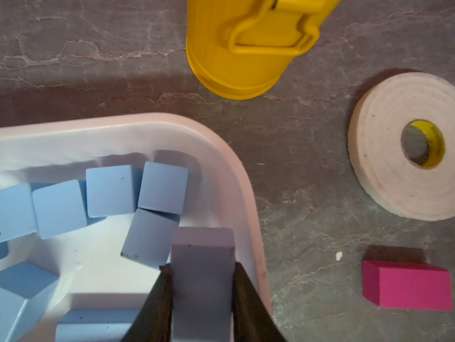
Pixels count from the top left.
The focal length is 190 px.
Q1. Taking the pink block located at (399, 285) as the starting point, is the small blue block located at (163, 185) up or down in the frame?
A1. Up.

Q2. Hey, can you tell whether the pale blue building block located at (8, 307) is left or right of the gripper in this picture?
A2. Left.

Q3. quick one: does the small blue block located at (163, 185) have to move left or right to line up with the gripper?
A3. Right.

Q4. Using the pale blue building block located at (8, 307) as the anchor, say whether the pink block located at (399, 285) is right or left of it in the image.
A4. Right.

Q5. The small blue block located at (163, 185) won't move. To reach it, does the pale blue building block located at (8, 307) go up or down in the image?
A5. Up.

